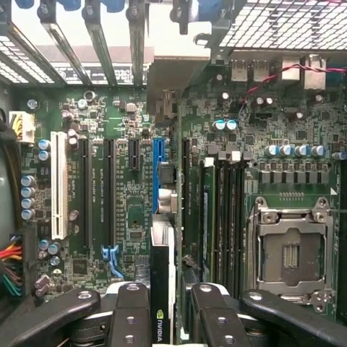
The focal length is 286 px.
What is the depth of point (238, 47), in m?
0.20
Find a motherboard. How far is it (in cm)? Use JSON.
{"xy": [122, 210], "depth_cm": 24.1}
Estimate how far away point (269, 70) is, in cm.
22.6
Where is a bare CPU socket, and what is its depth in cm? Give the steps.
Position in the image: (290, 253)
Endpoints: (290, 209), (290, 295)
Size in the image = 295 - 209 = 86 px
Real size ≈ 7.6 cm
Depth = focal length · real size / size in the image = 286 · 7.6 / 86 = 25.3 cm
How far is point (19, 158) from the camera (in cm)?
23.4
